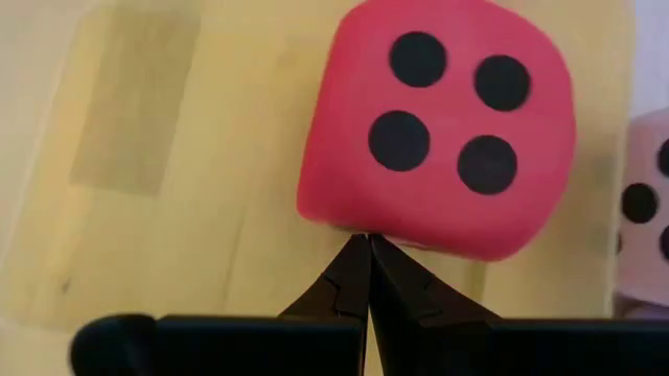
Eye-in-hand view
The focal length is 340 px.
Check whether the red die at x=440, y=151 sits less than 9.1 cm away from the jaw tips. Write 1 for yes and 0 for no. 1
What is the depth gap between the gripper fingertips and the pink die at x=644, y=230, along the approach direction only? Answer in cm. The approach-axis offset between the TCP and the pink die at x=644, y=230 is 2.3 cm.
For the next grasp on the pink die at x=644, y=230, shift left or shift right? Relative to my fingers, the pink die at x=644, y=230 is on my right.
